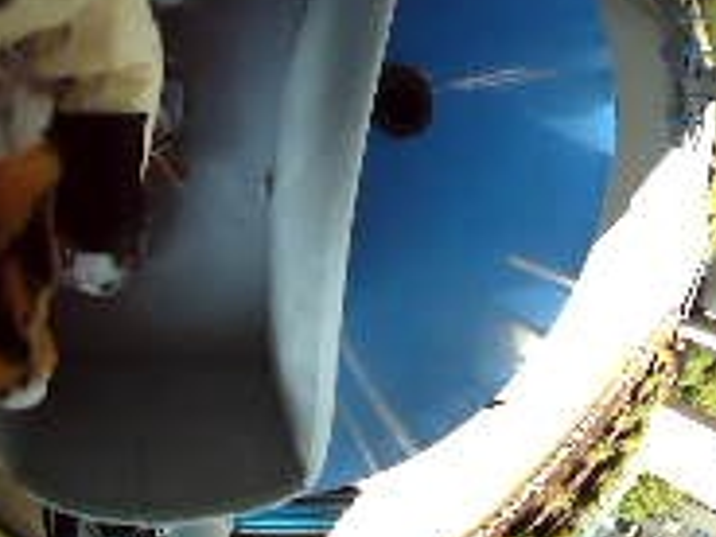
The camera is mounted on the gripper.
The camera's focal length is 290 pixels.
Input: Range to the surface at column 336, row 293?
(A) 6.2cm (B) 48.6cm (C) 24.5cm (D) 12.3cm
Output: D
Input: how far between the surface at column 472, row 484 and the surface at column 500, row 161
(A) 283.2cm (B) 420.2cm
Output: A
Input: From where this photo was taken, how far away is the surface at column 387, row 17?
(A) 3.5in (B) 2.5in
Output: A
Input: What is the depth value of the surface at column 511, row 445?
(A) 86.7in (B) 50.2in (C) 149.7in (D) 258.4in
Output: A
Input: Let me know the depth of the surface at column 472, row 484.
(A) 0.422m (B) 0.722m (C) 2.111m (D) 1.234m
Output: C
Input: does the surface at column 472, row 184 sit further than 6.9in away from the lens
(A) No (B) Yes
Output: B
